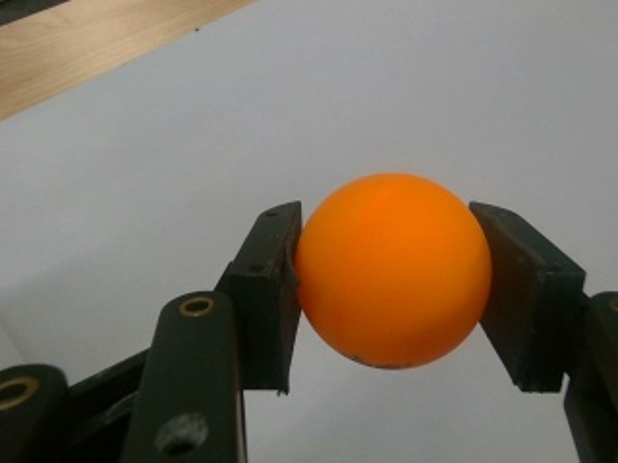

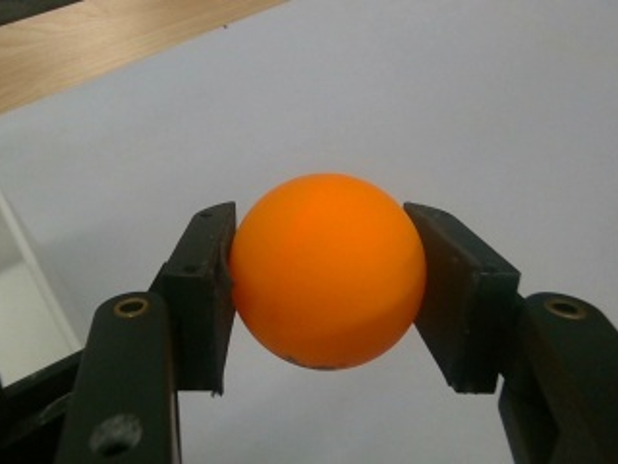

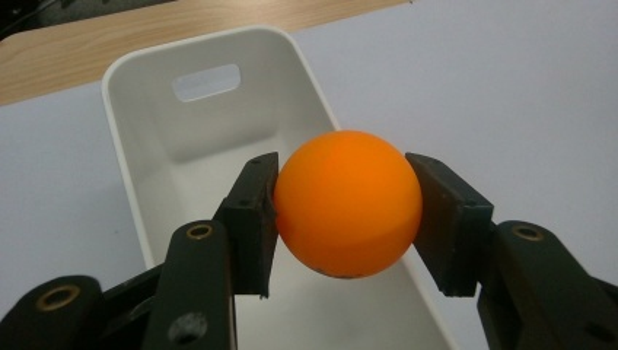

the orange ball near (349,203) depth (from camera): 8.2 centimeters
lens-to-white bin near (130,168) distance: 13.9 centimeters
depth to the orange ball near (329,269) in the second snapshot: 8.1 centimeters
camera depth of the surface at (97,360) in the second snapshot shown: 5.8 centimeters
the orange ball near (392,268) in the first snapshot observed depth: 7.9 centimeters
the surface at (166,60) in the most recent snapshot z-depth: 17.2 centimeters
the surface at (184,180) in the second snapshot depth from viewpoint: 26.5 centimeters
